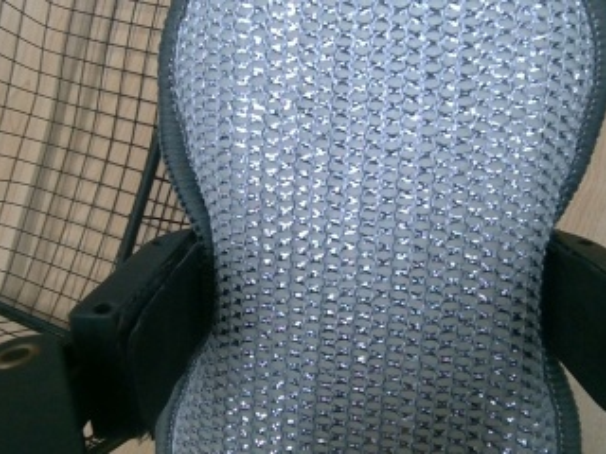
(1) Okay, the spot at pixel (x=516, y=343) versus the spot at pixel (x=97, y=235): which one's closer to the camera?
Solution: the spot at pixel (x=516, y=343)
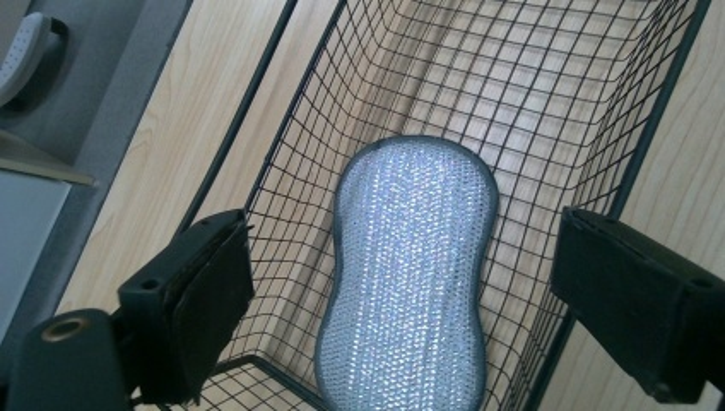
(2) Okay, the spot at pixel (x=443, y=321) versus the spot at pixel (x=359, y=105): which one's closer to the camera?
Solution: the spot at pixel (x=443, y=321)
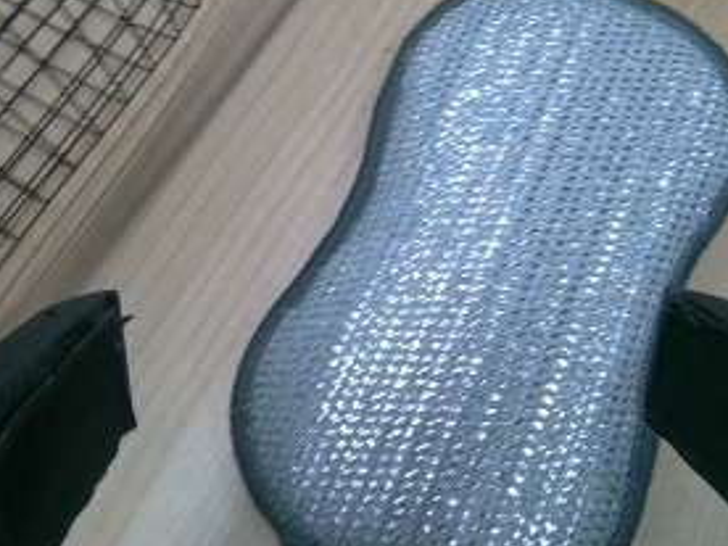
(3) Okay, the spot at pixel (x=40, y=93) versus the spot at pixel (x=412, y=383): which one's closer to the camera?
Solution: the spot at pixel (x=412, y=383)
